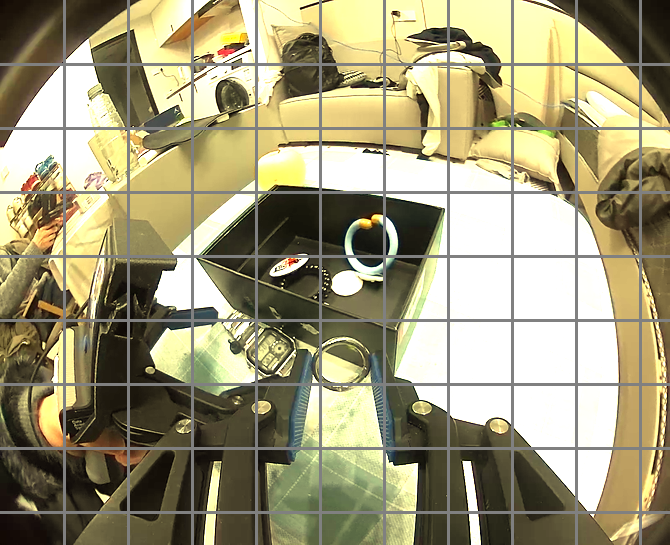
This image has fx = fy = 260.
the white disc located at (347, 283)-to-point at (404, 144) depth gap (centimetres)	93.2
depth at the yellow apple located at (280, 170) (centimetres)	32.4
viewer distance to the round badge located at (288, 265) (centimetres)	24.8
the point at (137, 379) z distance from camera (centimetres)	10.5
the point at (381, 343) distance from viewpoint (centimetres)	14.2
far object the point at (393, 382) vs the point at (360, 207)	point at (360, 207)
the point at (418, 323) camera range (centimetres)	20.8
